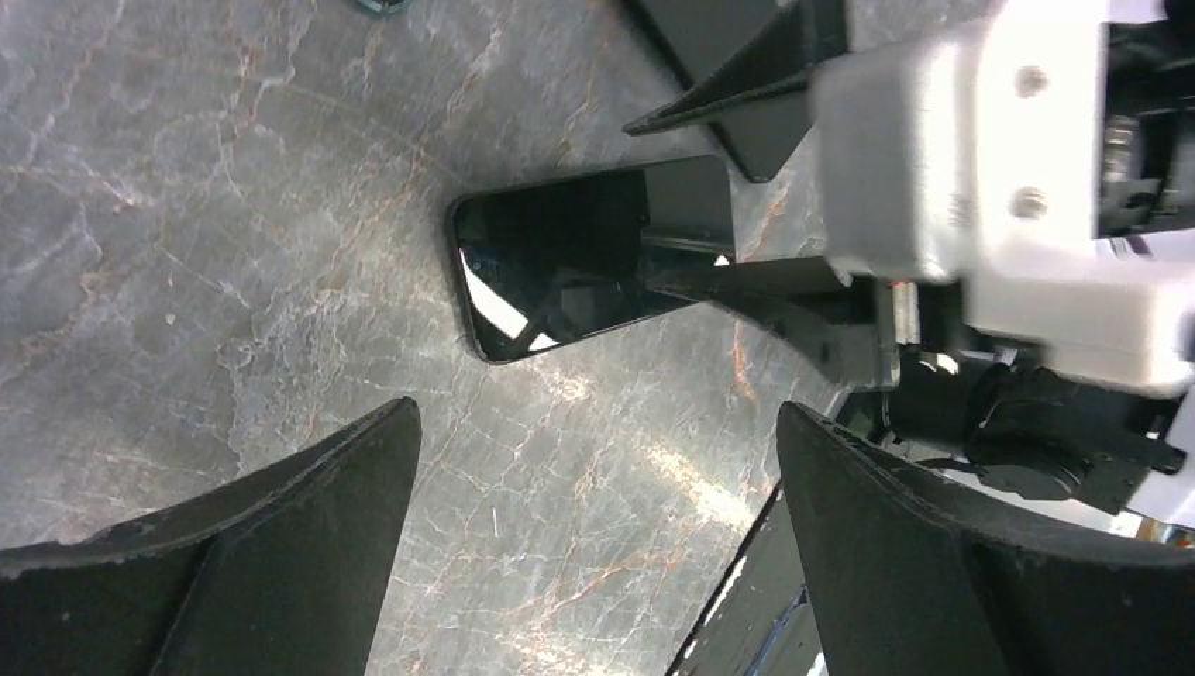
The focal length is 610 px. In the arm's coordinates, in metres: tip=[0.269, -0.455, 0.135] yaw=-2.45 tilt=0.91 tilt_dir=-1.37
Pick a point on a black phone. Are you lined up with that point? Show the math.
Black phone: at (561, 242)
Spot straight below the gripper: (450, 358)
Gap right in the image ≈ 0.047 m
Gap up in the image ≈ 0.048 m
Image right, in the arm's axes = (cos(yaw), sin(yaw)) = (cos(-2.45), sin(-2.45)) = (-0.770, -0.638)
Image up, in the arm's axes = (-sin(yaw), cos(yaw)) = (0.638, -0.770)
Move = gap right · image right + gap up · image up = 0.047 · (-0.770, -0.638) + 0.048 · (0.638, -0.770) = (-0.006, -0.067) m
Goal = tip + move = (0.269, -0.455) + (-0.006, -0.067) = (0.263, -0.522) m
Length of the move = √((-0.006)² + (-0.067)²) = 0.067 m
Lined up (within 0.02 m)? 0.067 ≥ 0.02, so no
